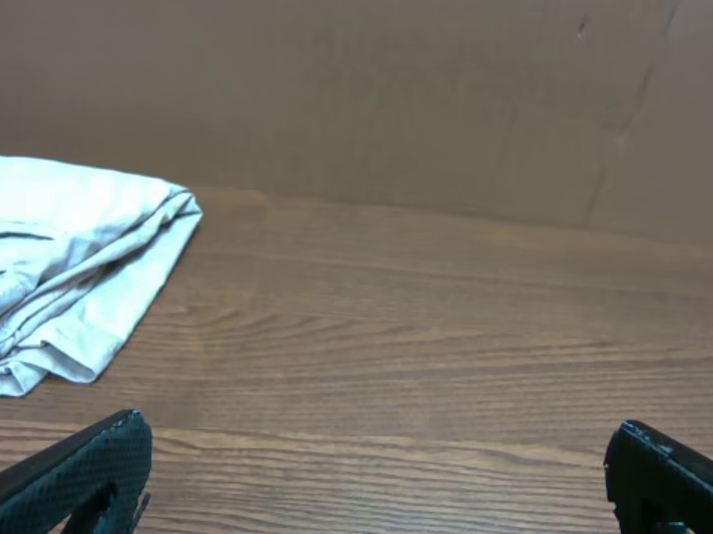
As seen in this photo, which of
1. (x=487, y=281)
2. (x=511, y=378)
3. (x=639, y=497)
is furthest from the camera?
(x=487, y=281)

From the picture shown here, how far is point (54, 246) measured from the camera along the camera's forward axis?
1.155ft

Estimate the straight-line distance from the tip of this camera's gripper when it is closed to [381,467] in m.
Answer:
0.207

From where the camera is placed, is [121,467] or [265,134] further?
[265,134]

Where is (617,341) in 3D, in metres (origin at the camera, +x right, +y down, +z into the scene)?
(0.237, 0.068, 0.425)

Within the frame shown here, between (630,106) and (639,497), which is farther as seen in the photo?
(630,106)

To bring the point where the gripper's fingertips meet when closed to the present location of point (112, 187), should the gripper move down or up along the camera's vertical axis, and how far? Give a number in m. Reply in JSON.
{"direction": "up", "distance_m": 0.105}

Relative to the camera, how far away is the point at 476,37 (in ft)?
1.685

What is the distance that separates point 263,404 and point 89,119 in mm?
426

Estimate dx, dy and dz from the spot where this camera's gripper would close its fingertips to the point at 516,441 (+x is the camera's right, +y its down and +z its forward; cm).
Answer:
(10.1, 8.2, 21.8)

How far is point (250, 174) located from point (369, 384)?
34.9cm

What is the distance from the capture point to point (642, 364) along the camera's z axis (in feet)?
1.315

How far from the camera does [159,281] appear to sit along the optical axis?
404 millimetres

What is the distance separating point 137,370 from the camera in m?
0.328

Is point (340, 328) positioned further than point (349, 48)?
No

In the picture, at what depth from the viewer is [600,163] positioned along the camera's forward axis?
1.948ft

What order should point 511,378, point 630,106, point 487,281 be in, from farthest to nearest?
point 630,106, point 487,281, point 511,378

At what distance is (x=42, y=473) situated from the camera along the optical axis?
2.72 inches

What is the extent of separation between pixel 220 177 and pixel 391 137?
21.3cm

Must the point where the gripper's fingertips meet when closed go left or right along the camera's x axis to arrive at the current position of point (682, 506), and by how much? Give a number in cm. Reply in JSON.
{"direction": "right", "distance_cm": 4.6}

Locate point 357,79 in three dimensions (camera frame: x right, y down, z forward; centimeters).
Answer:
(0.1, -20.8, 53.6)

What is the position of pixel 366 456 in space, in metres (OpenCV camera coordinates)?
(0.006, 0.114, 0.290)

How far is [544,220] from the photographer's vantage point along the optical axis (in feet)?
2.085

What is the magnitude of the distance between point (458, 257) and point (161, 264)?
11.69 inches

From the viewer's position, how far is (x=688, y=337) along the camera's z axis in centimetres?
44.4

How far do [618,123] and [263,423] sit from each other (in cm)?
53.4

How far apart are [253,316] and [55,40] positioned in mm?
378
